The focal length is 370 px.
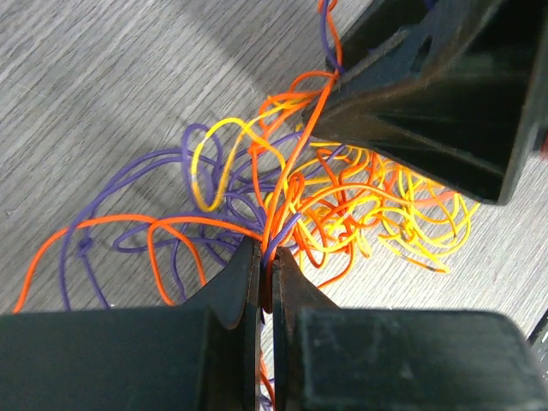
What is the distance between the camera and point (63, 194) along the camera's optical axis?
0.137 meters

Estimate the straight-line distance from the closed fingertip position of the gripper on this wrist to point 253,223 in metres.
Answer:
0.019

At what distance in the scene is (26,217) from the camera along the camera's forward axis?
0.438 feet

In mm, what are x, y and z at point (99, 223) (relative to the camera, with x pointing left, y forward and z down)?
(68, 143, 7)

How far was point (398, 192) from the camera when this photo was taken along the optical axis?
0.639 feet

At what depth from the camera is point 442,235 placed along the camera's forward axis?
21.8 cm

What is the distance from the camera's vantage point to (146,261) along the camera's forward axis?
153mm

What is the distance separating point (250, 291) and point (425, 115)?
75 millimetres

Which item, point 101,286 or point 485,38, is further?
point 101,286

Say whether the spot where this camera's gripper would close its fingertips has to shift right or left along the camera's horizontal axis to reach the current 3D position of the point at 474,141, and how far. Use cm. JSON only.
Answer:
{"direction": "right", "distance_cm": 6.1}

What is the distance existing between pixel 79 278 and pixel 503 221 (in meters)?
0.246

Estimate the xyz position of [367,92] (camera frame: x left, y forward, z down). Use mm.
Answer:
(-28, 110, -34)

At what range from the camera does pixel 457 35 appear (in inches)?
2.74

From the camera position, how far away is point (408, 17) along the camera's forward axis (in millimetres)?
123

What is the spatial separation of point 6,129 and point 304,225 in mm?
120

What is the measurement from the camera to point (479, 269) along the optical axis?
0.237 meters

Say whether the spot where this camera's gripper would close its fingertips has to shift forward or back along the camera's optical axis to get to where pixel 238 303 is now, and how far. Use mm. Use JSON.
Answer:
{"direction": "back", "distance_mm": 66}

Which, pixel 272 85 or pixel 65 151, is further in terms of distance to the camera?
pixel 272 85

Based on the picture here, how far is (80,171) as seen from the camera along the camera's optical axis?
0.138 metres

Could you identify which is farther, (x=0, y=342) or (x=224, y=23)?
(x=224, y=23)

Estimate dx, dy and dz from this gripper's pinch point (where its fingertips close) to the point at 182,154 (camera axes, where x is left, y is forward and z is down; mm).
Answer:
(35, 2, -39)

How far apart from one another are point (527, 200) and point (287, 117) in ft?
0.610

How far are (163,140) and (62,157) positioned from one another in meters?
0.036

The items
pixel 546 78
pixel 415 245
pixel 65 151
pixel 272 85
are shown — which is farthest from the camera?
pixel 415 245

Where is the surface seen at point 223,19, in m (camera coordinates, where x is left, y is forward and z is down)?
(0.020, 0.150, -0.076)

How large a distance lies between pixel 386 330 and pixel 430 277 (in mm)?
207

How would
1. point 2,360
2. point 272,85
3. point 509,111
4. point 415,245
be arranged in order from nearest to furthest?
1. point 2,360
2. point 509,111
3. point 272,85
4. point 415,245
